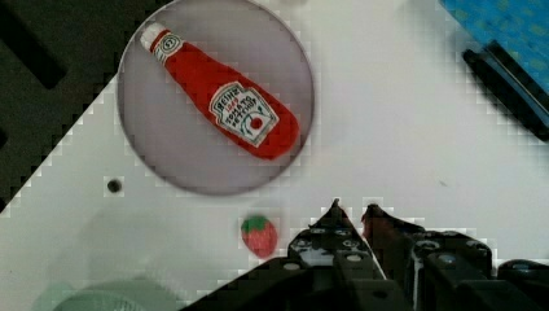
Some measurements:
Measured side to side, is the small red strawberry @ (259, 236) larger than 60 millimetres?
No.

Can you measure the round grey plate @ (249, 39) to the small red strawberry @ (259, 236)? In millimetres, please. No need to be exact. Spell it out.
Two hundred thirty-seven millimetres.

